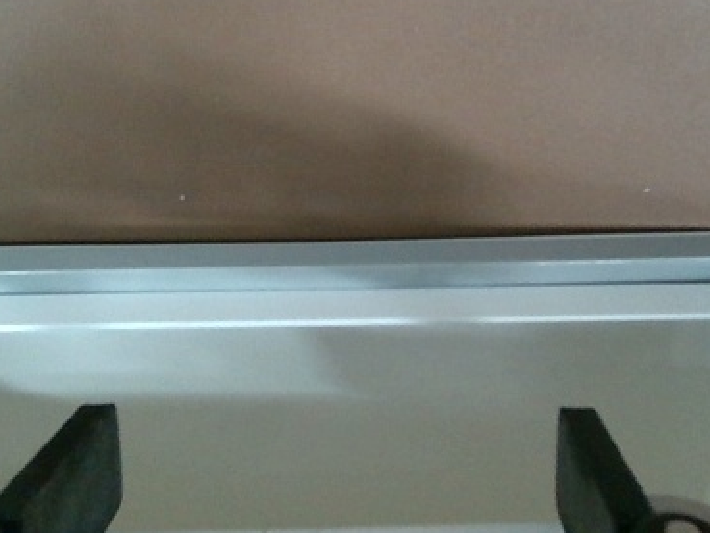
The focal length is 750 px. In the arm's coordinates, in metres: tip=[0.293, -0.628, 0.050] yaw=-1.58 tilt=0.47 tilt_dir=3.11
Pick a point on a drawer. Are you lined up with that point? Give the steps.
Drawer: at (322, 335)
Going straight down, the gripper lands at: (345, 350)
Gap right in the picture ≈ -0.006 m
Gap up in the picture ≈ 0.006 m
Picture right, in the arm's axes = (cos(yaw), sin(yaw)) = (cos(-1.58), sin(-1.58)) = (-0.009, -1.000)
Picture up, in the arm's axes = (-sin(yaw), cos(yaw)) = (1.000, -0.009)
Move = gap right * picture right + gap up * picture up = -0.006 * (-0.009, -1.000) + 0.006 * (1.000, -0.009) = (0.006, 0.006) m
Target = tip + move = (0.293, -0.628) + (0.006, 0.006) = (0.299, -0.622) m
Distance to move = sqrt(0.006^2 + 0.006^2) = 0.008 m
Lined up (within 0.02 m)? 0.008 < 0.02, so yes
